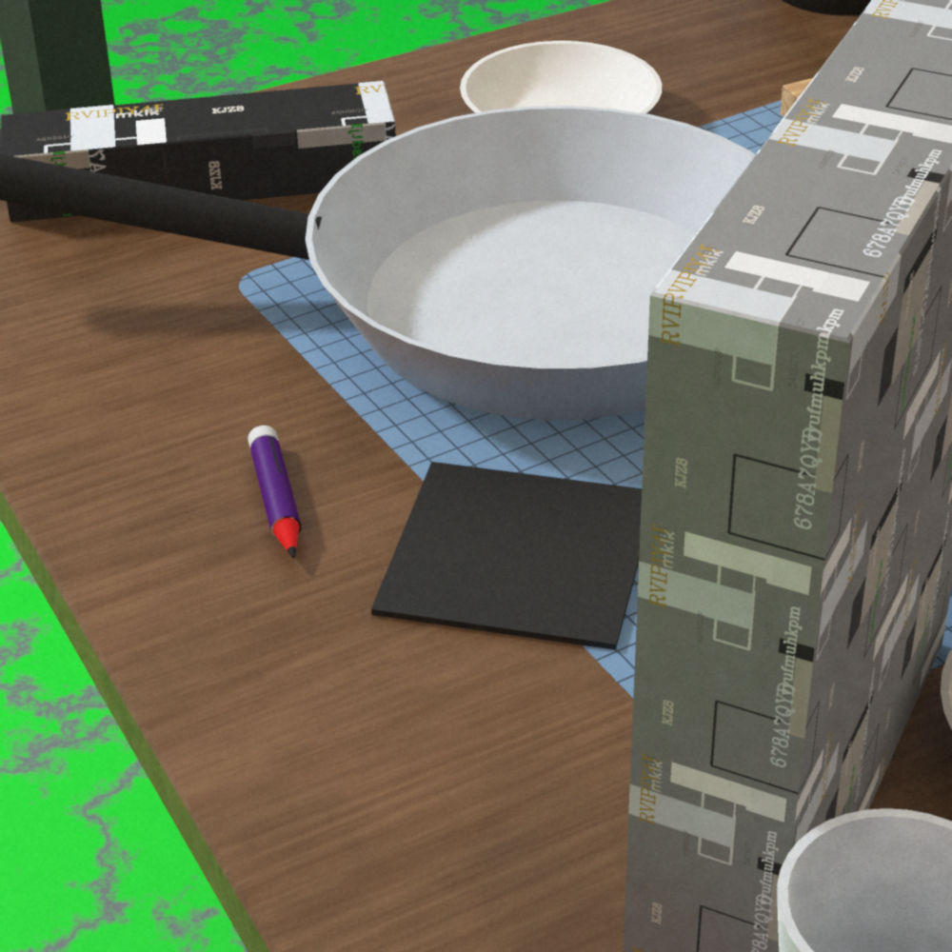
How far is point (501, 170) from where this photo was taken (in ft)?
3.54

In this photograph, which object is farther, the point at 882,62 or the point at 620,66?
the point at 620,66

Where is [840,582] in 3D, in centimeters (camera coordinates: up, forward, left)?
(-3.0, 58.0, -10.2)

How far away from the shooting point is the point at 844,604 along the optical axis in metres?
0.60

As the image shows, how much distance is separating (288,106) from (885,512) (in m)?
0.57

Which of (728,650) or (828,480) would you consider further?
(728,650)

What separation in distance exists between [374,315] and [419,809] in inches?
12.60

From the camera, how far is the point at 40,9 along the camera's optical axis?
7.902 feet

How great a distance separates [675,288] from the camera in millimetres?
528

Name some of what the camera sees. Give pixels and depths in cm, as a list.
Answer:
- marker (275, 486): 88.2 cm
- box (209, 140): 107.3 cm

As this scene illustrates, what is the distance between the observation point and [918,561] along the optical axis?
0.70 m

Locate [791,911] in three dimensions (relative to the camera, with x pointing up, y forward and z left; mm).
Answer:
(-124, 591, -90)

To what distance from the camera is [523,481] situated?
0.90 m

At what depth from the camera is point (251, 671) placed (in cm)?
81.0

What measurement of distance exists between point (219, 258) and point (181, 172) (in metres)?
0.06

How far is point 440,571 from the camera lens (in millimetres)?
851

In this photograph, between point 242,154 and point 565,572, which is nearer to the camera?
point 565,572

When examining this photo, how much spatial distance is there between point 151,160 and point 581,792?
47.1 centimetres
